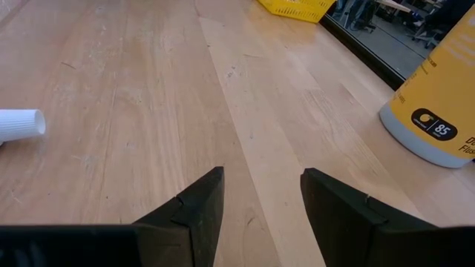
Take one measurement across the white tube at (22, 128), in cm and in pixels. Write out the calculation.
Physical size: about 1.6 cm
Endpoints: (22, 110), (22, 138)
Apparent size = 138 - 110 = 28 px
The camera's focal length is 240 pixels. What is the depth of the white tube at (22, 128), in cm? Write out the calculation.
Distance = focal length * physical size / apparent size = 240 * 1.6 / 28 = 13.7 cm
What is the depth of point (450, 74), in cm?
22.5
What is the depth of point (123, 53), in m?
0.237
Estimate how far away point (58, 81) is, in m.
0.184
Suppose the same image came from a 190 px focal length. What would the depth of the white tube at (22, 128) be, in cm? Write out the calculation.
Distance = focal length * physical size / apparent size = 190 * 1.6 / 28 = 10.9 cm
